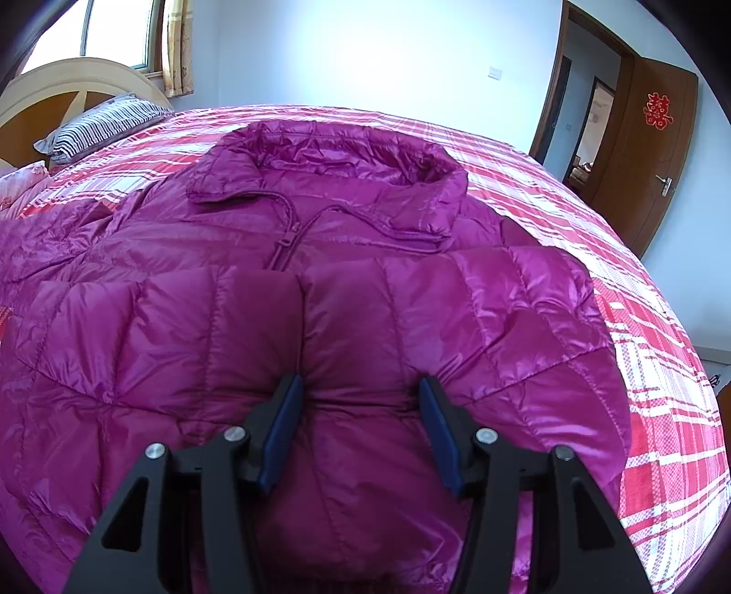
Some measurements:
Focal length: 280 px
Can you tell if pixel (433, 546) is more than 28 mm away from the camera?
Yep
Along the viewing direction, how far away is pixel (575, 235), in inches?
11.6 in
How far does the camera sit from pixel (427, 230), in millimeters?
172 mm
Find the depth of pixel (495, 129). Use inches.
60.0 in
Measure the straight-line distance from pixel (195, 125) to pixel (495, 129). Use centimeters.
191.6 cm
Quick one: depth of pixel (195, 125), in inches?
22.3 in
